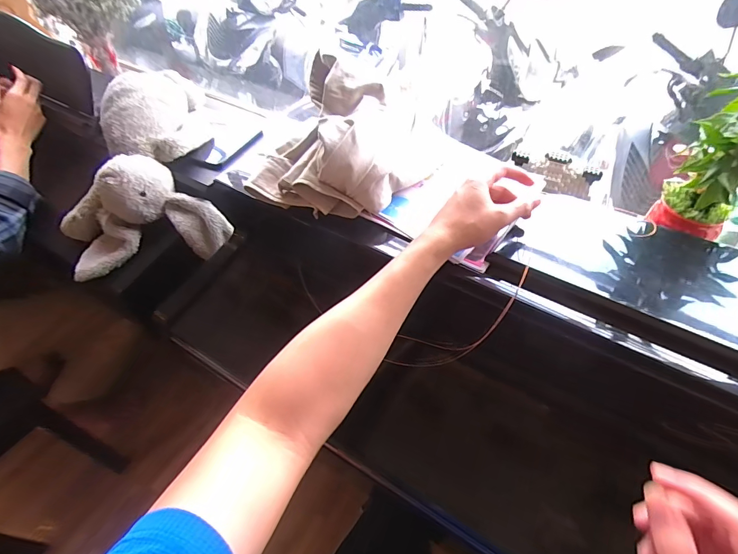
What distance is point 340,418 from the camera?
1.196 ft

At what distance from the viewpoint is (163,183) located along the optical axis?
27.56 inches

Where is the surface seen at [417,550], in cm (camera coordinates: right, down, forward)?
(8.1, 44.1, 62.4)

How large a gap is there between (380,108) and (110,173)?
0.46 meters

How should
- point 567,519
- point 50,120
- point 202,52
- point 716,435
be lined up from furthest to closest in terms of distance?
point 202,52 → point 50,120 → point 567,519 → point 716,435

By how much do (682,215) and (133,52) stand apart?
1.61 m

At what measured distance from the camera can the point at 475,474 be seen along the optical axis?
55.4cm

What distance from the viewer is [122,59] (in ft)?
4.21

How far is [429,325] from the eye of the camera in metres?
0.64

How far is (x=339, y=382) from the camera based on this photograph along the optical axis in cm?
35.2

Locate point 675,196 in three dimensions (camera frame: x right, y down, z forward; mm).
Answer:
(449, -117, 544)

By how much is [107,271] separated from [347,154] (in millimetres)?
506

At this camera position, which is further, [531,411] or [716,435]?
[531,411]

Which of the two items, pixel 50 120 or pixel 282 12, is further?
pixel 282 12

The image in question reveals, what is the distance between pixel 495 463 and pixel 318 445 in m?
0.33

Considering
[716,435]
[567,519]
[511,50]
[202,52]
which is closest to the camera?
[716,435]

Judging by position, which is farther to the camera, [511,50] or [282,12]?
[282,12]

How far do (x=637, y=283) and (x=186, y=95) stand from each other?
969 millimetres

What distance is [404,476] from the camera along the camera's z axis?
54.7cm

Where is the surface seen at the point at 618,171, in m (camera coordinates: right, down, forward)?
(0.723, -0.305, 1.084)

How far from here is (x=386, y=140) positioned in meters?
0.48

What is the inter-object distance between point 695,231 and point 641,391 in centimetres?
24.8

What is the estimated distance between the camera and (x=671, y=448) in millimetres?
474
